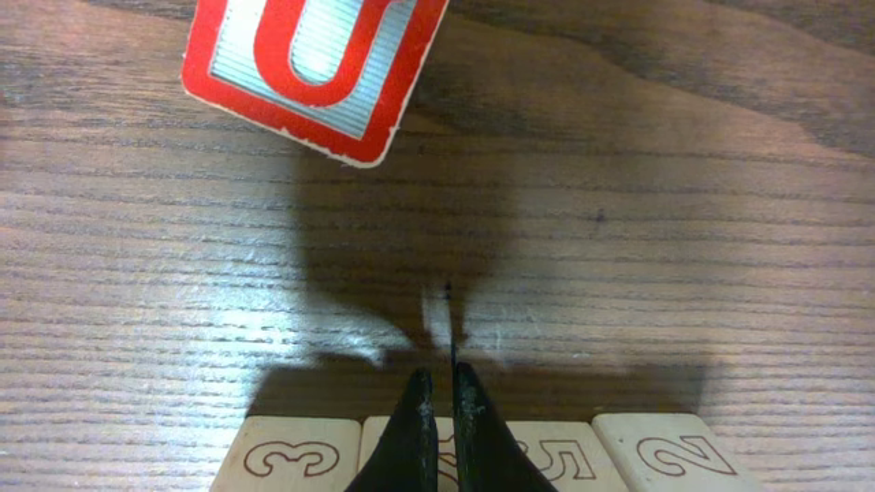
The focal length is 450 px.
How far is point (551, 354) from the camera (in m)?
0.11
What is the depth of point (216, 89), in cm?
6.1
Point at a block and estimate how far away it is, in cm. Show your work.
Position in the image: (290, 453)
Edges: (227, 454), (357, 454)
Size in pixels = 357 - 227 = 130 px
True size ≈ 2.9 cm
Depth = focal length · true size / size in pixels = 450 · 2.9 / 130 = 10.0 cm
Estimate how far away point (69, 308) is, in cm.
9.9
